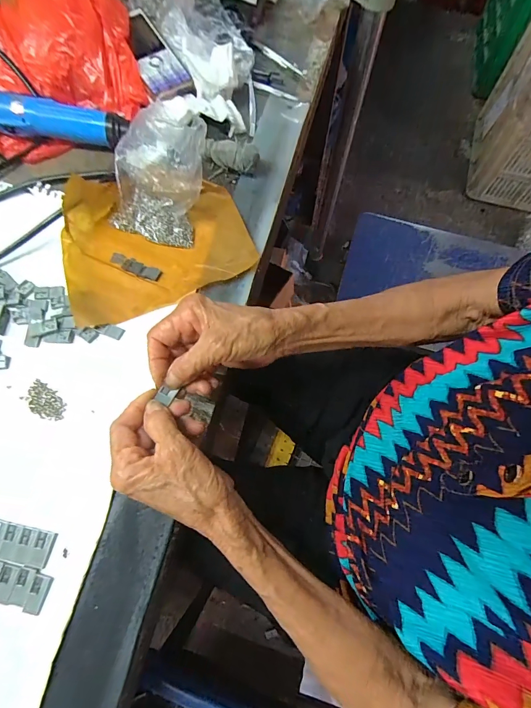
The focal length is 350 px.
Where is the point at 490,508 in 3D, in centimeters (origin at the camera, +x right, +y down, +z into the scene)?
(13.1, 9.2, 19.4)

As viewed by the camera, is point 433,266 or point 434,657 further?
point 433,266

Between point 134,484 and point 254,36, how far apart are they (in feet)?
2.048

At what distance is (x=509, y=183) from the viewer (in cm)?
129.3

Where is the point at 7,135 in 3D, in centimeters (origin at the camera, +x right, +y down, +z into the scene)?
(-31.0, -25.6, 45.3)

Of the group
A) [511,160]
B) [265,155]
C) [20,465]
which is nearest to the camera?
[20,465]

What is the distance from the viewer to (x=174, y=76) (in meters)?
0.471

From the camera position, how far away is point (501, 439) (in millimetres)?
210

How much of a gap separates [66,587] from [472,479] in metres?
0.307

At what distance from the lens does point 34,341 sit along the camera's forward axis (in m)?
0.346

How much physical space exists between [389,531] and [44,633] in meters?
0.270

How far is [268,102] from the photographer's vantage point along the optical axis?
0.497 meters

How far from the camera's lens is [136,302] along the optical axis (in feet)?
1.201

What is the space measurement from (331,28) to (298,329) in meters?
0.555

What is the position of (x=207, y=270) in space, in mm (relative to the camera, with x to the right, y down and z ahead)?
(-60, -83, 375)

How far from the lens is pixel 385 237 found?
1117mm

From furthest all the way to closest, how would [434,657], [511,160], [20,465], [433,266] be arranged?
[511,160]
[433,266]
[20,465]
[434,657]

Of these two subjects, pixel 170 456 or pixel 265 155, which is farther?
pixel 265 155

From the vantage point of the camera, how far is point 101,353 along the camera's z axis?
13.47 inches

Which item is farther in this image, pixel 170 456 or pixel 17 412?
pixel 17 412

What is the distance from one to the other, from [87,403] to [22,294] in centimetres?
14.3

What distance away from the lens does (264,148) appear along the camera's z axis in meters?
0.460

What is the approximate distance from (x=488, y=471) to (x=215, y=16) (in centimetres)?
64.7
